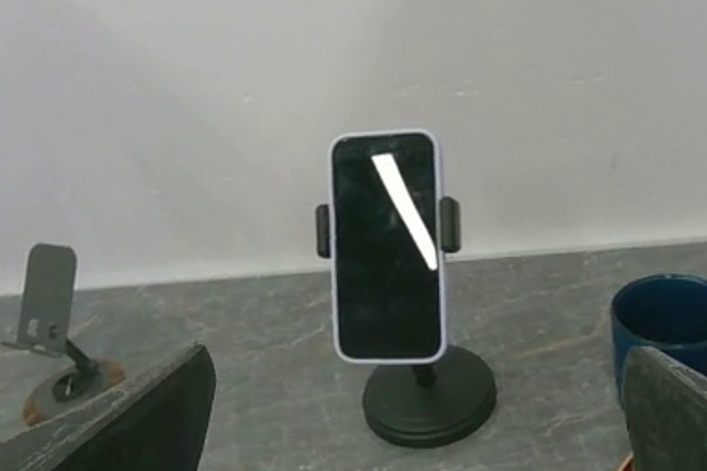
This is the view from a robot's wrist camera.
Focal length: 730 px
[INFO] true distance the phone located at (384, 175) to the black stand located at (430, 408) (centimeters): 20.9
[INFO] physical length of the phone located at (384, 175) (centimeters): 14.8
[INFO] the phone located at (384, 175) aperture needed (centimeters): 7.0
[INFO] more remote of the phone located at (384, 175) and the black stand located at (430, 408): black stand
